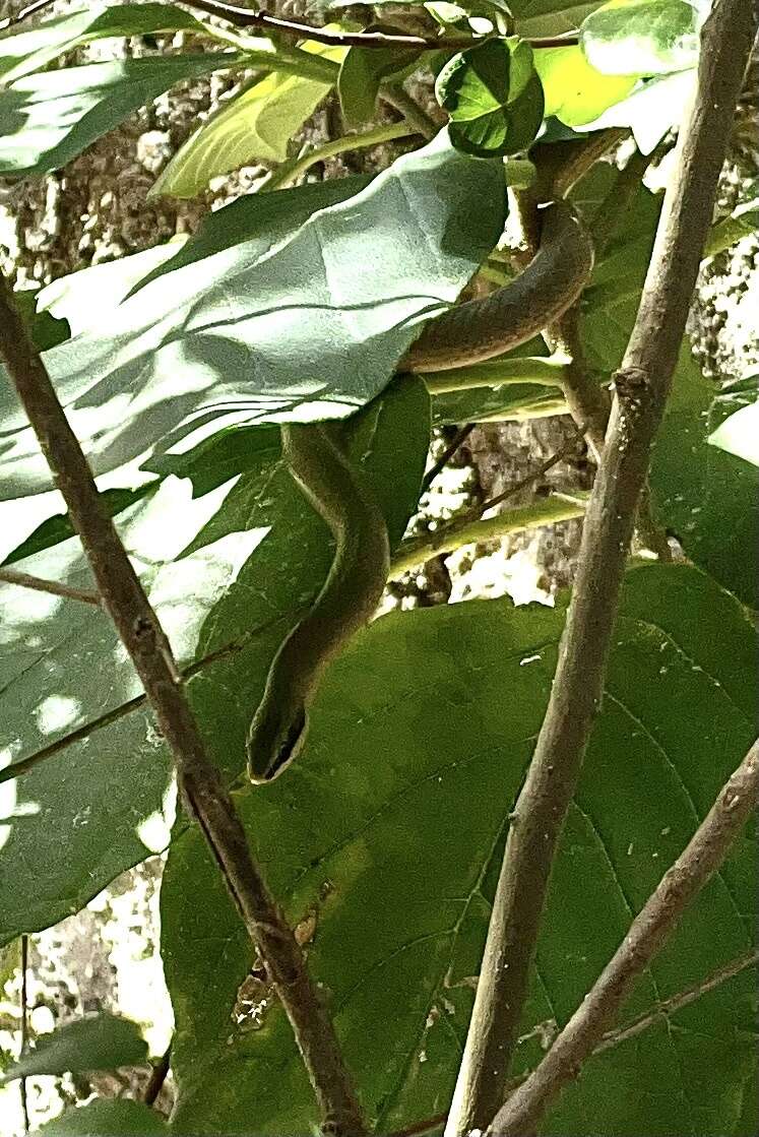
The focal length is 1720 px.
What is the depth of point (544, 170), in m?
0.58
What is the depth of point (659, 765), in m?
0.50
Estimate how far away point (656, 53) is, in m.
0.47
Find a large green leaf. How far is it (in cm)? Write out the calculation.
Pixel: (246, 130)
Edge pixels: (152, 196), (343, 53)
Apparent size = √((343 - 152)² + (196 - 53)²) = 239 px
Actual size ≈ 9.5 cm
Distance from the camera = focal length · actual size / apparent size = 1720 · 9.5 / 239 = 68.4 cm
